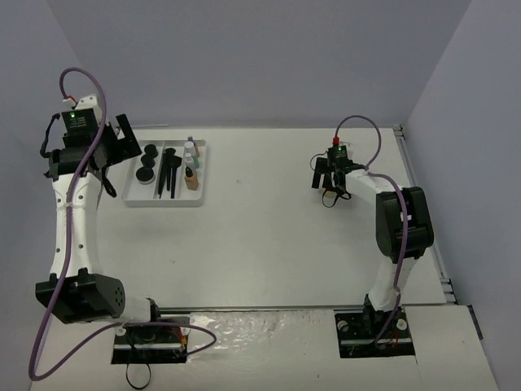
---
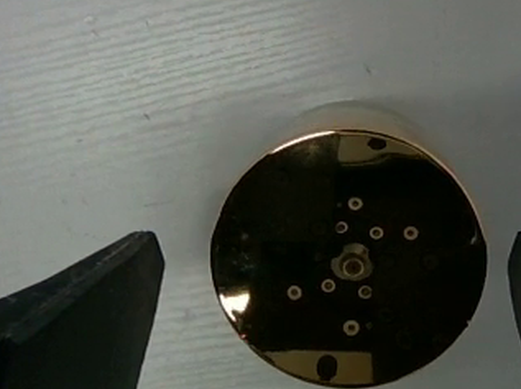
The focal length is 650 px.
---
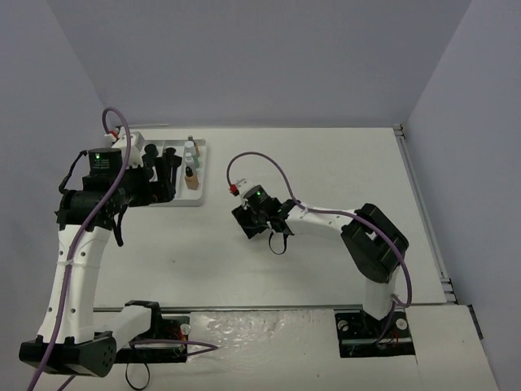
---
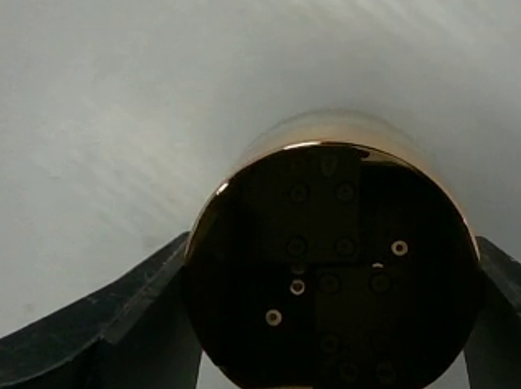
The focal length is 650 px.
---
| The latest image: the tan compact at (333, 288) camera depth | 11.6 centimeters |
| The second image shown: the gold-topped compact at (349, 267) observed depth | 12.7 centimeters |
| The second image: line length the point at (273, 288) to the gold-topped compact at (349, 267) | 1.6 centimeters |
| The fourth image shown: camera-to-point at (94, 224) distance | 18.2 centimeters |
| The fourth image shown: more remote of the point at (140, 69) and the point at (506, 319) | the point at (140, 69) |
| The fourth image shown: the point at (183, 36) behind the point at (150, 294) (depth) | 6.2 centimeters |
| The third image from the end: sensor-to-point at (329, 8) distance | 16.0 centimeters |
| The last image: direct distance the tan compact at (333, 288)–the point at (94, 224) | 8.8 centimeters |
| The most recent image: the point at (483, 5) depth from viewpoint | 15.8 centimeters |
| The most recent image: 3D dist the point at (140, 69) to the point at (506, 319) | 11.4 centimeters |
